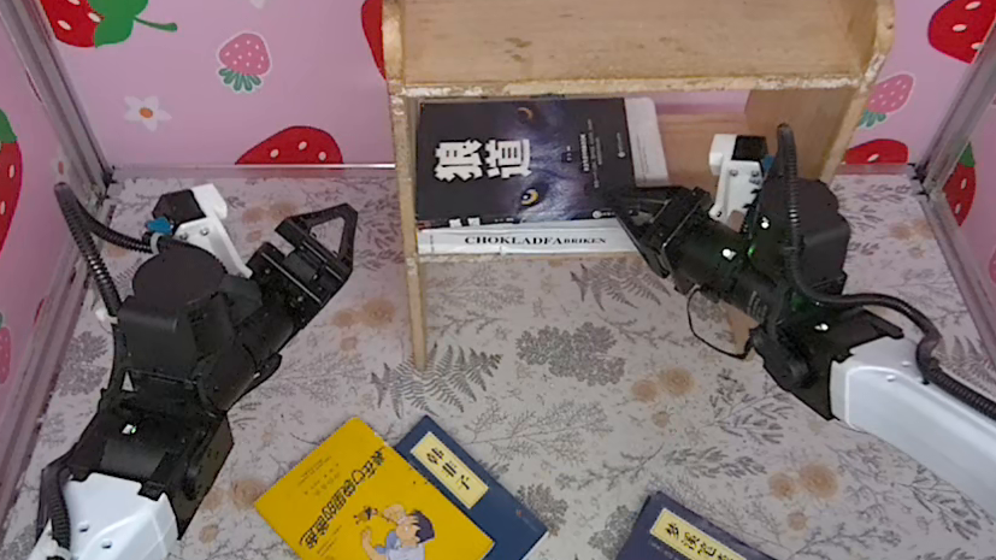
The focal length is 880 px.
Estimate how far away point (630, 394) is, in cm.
102.0
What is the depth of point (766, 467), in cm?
95.6
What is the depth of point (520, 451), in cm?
97.3
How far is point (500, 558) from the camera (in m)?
0.88
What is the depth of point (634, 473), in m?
0.95
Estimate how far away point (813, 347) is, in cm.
64.2
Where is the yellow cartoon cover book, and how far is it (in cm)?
(357, 514), 90.3 cm
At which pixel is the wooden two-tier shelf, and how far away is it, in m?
(797, 27), 0.755 m
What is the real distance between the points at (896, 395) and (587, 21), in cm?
38.9
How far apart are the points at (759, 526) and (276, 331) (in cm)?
56.0
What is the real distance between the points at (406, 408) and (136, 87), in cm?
57.0
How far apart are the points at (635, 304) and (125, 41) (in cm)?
72.5
